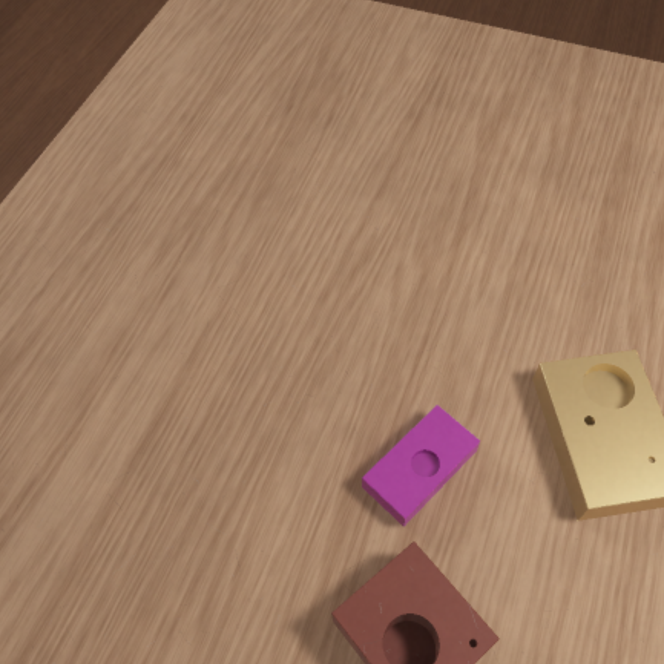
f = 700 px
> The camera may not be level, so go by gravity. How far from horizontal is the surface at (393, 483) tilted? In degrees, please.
0 deg
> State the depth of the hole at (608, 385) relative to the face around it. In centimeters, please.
1 cm
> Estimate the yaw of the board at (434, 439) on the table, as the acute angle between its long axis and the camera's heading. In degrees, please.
49 deg
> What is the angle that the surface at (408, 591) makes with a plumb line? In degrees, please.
90 deg
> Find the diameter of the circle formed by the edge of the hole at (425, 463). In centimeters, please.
2 cm
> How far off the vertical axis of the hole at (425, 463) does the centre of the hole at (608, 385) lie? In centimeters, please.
13 cm
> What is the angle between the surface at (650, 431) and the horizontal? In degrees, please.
0 deg
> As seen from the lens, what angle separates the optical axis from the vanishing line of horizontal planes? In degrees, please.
58 deg
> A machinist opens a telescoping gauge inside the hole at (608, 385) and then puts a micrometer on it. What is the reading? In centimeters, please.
3 cm
